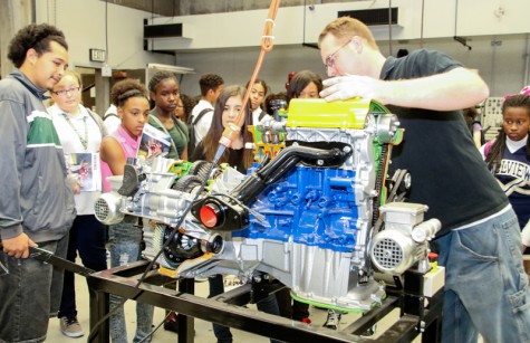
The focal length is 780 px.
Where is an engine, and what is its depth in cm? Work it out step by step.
Pixel: (287, 207)
Endpoints: (96, 213), (424, 207)
Apparent span = √((424 − 96)² + (213 − 207)²) = 328 px
Physical span ≈ 120.0 cm
Depth = focal length × physical span / apparent span = 780 × 120.0 / 328 = 285.4 cm
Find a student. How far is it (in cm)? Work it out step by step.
Pixel: (86, 225)
Endpoints: (75, 73), (82, 334)
Apparent span = √((82 − 75)² + (334 − 73)²) = 261 px
Physical span ≈ 147.3 cm
Depth = focal length × physical span / apparent span = 780 × 147.3 / 261 = 440.2 cm
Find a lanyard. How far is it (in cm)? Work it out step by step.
Pixel: (77, 132)
Endpoints: (65, 113), (87, 146)
Apparent span = √((87 − 65)² + (146 − 113)²) = 40 px
Physical span ≈ 22.7 cm
Depth = focal length × physical span / apparent span = 780 × 22.7 / 40 = 442.6 cm
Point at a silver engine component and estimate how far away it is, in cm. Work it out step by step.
Pixel: (403, 238)
Endpoints: (387, 272), (420, 205)
Apparent span = √((420 − 387)² + (272 − 205)²) = 75 px
Physical span ≈ 26.0 cm
Depth = focal length × physical span / apparent span = 780 × 26.0 / 75 = 270.4 cm
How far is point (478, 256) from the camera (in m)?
3.12
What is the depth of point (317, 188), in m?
2.84
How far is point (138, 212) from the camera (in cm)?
301.1
